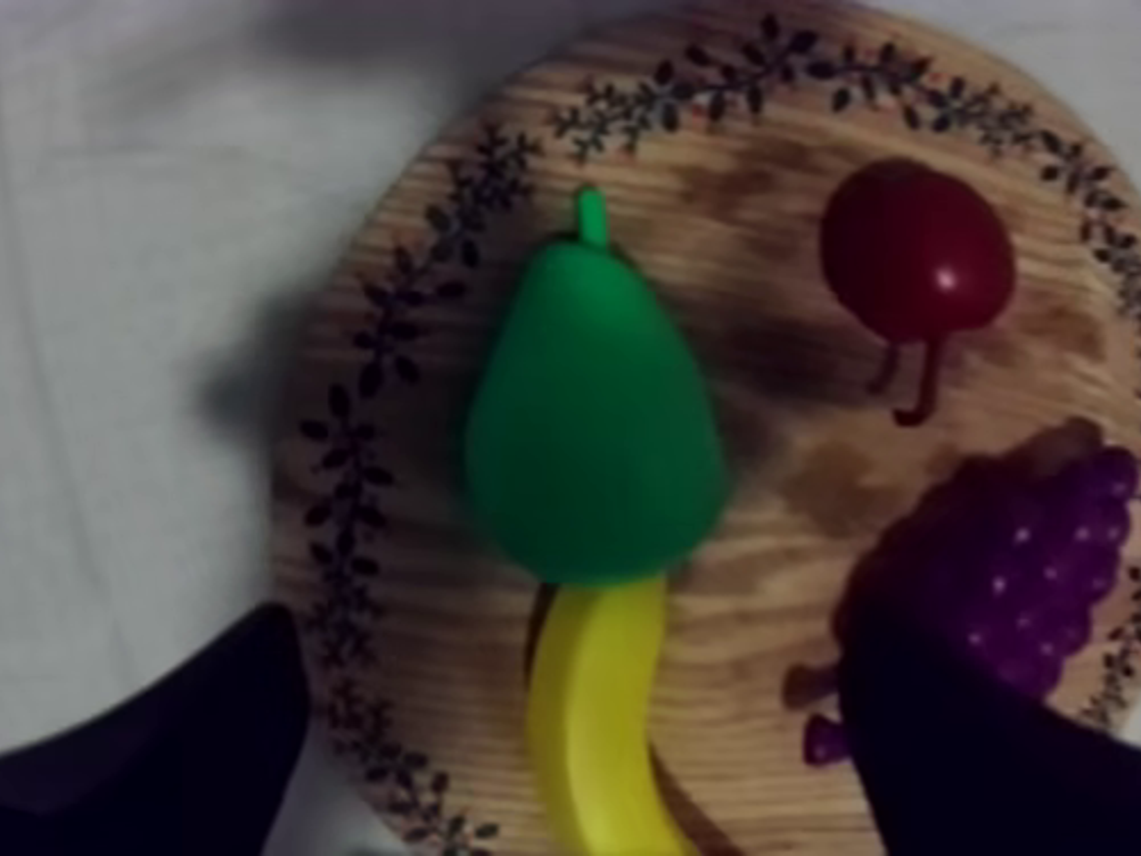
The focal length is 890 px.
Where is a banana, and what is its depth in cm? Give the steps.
Position in the image: (593, 731)
Opposite edges: (524, 731), (648, 717)
Apparent size = √((648 - 524)² + (731 - 717)²) = 125 px
True size ≈ 3.3 cm
Depth = focal length · true size / apparent size = 890 · 3.3 / 125 = 23.5 cm
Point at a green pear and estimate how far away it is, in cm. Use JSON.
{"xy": [593, 433], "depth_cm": 19.4}
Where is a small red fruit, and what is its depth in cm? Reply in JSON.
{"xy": [918, 247], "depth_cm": 20.2}
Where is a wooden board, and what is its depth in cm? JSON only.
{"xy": [388, 344], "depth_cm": 21.9}
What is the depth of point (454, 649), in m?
0.237
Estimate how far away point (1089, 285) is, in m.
0.248
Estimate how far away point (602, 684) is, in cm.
21.7
